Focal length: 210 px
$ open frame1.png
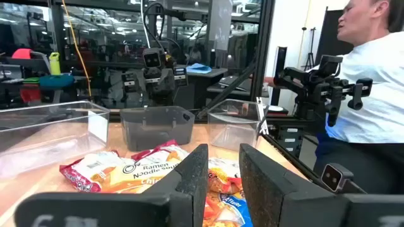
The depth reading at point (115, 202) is 3.5 centimeters.
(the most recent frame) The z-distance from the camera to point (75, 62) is 307.9 centimeters.
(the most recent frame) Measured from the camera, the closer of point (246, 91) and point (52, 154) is point (52, 154).
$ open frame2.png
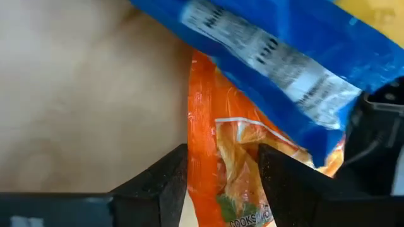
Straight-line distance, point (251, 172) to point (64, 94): 9.1 centimeters.
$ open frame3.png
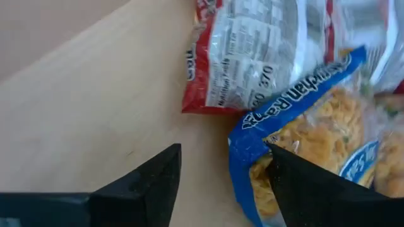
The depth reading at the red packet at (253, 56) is 11.6 centimeters.
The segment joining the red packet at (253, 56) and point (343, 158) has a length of 7.9 centimeters.
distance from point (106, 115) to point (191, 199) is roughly 7.3 centimeters
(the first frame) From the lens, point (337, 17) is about 256.9 centimeters away.
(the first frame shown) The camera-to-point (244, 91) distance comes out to 88.8 centimeters.
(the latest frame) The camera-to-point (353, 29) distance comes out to 16.6 centimeters.
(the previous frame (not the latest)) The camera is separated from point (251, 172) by 10.1 centimeters.
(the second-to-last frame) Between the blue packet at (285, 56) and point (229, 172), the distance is 5.8 centimeters.
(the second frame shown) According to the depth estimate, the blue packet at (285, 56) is 7.9 centimeters from the camera.
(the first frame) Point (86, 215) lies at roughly 3.6 centimeters from the camera.
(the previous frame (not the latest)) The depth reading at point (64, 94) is 8.3 centimeters.
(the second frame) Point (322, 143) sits 9.1 centimeters from the camera.
